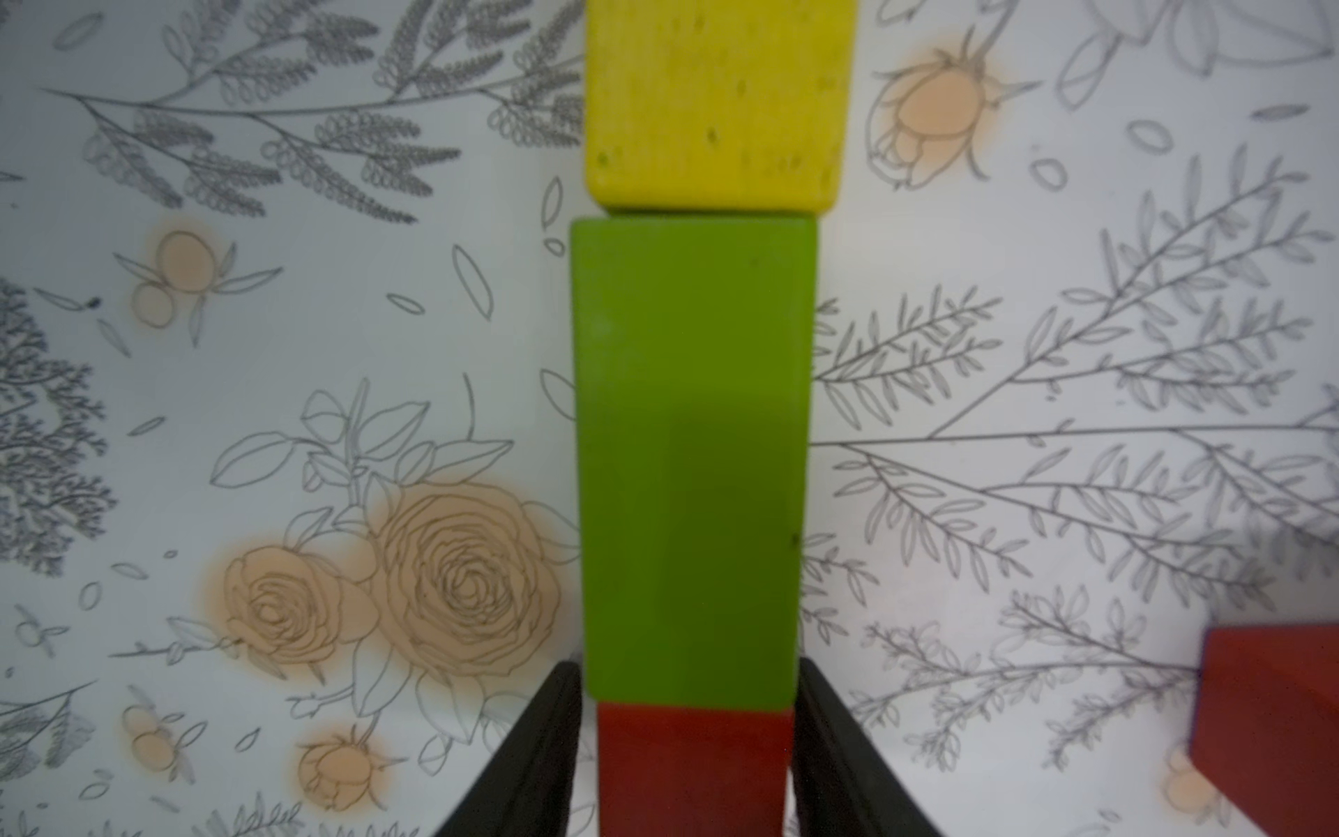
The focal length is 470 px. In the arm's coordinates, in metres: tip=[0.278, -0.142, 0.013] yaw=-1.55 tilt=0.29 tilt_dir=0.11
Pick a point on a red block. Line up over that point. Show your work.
Red block: pixel (692, 769)
Spot straight below the gripper: (677, 681)
Gap right in the image ≈ 0.003 m
Gap up in the image ≈ 0.003 m
Image right, in the arm's axes = (cos(yaw), sin(yaw)) = (cos(-1.55), sin(-1.55)) = (0.021, -1.000)
Image up, in the arm's axes = (-sin(yaw), cos(yaw)) = (1.000, 0.021)
Move = gap right × image right + gap up × image up = 0.003 × (0.021, -1.000) + 0.003 × (1.000, 0.021) = (0.003, -0.003) m
New position = tip + move = (0.278, -0.142) + (0.003, -0.003) = (0.281, -0.145) m
Length of the move = √(0.003² + (-0.003)²) = 0.004 m
Lined up to begin with (within 0.02 m)? 0.004 < 0.02, so yes
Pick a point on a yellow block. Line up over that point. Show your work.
Yellow block: pixel (714, 100)
Spot straight below the gripper: (677, 681)
Gap right in the image ≈ 0.005 m
Gap up in the image ≈ 0.090 m
Image right, in the arm's axes = (cos(yaw), sin(yaw)) = (cos(-1.55), sin(-1.55)) = (0.021, -1.000)
Image up, in the arm's axes = (-sin(yaw), cos(yaw)) = (1.000, 0.021)
Move = gap right × image right + gap up × image up = 0.005 × (0.021, -1.000) + 0.090 × (1.000, 0.021) = (0.090, -0.003) m
New position = tip + move = (0.278, -0.142) + (0.090, -0.003) = (0.368, -0.145) m
Length of the move = √(0.090² + (-0.003)²) = 0.090 m
Lined up to begin with (within 0.02 m)? 0.090 ≥ 0.02, so no
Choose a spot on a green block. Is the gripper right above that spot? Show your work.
Green block: pixel (692, 463)
Spot straight below the gripper: (677, 681)
Gap right in the image ≈ 0.002 m
Gap up in the image ≈ 0.051 m
Image right, in the arm's axes = (cos(yaw), sin(yaw)) = (cos(-1.55), sin(-1.55)) = (0.021, -1.000)
Image up, in the arm's axes = (-sin(yaw), cos(yaw)) = (1.000, 0.021)
Move = gap right × image right + gap up × image up = 0.002 × (0.021, -1.000) + 0.051 × (1.000, 0.021) = (0.051, -0.001) m
New position = tip + move = (0.278, -0.142) + (0.051, -0.001) = (0.329, -0.143) m
Length of the move = √(0.051² + (-0.001)²) = 0.051 m
Lined up (within 0.02 m)? 0.051 ≥ 0.02, so no
